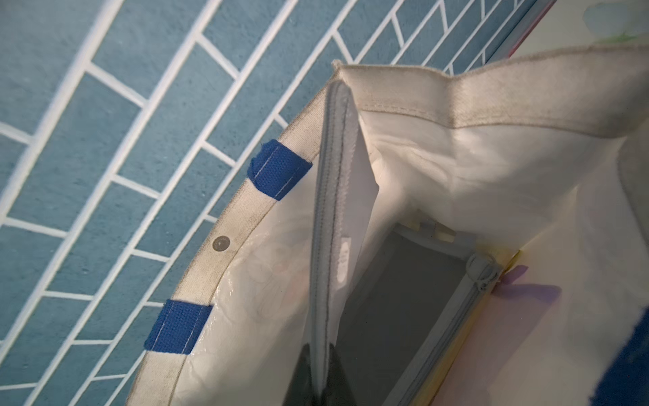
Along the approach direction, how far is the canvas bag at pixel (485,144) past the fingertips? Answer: About 2.2 in
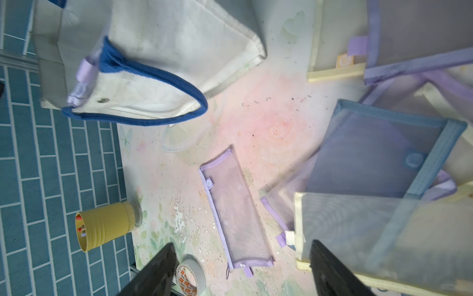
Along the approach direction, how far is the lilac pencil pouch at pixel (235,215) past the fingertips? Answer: About 8.3 in
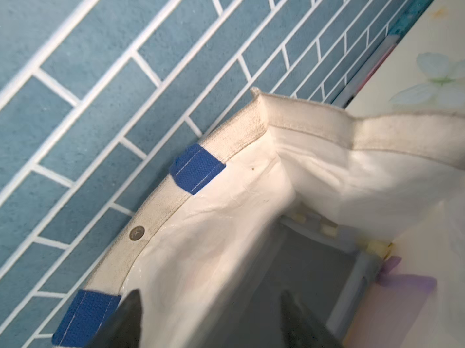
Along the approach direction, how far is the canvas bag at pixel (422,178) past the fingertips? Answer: About 2.2 in
